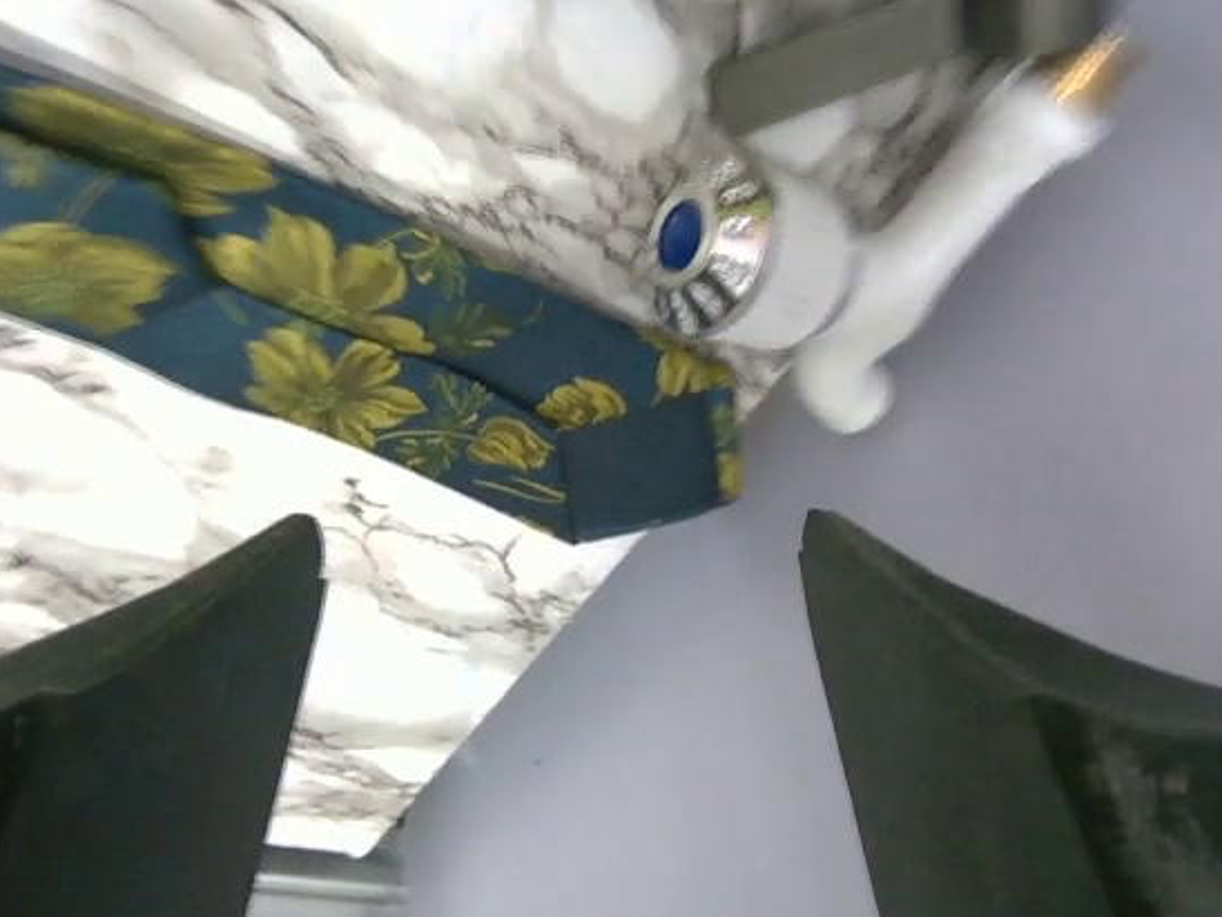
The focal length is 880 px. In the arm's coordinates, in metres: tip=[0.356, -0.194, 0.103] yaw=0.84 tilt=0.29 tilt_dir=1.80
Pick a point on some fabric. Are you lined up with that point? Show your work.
Fabric: at (70, 210)
Spot straight below the gripper: (517, 312)
Gap right in the picture ~ -0.087 m
Gap up in the picture ~ 0.036 m
Picture right, in the arm's axes = (cos(yaw), sin(yaw)) = (cos(0.84), sin(0.84)) = (0.667, 0.745)
Picture up, in the arm's axes = (-sin(yaw), cos(yaw)) = (-0.745, 0.667)
Move = gap right * picture right + gap up * picture up = -0.087 * (0.667, 0.745) + 0.036 * (-0.745, 0.667) = (-0.085, -0.041) m
New position = tip + move = (0.356, -0.194) + (-0.085, -0.041) = (0.271, -0.235) m
Length of the move = sqrt((-0.085)**2 + (-0.041)**2) = 0.094 m
Lined up (within 0.02 m)? 0.094 >= 0.02, so no
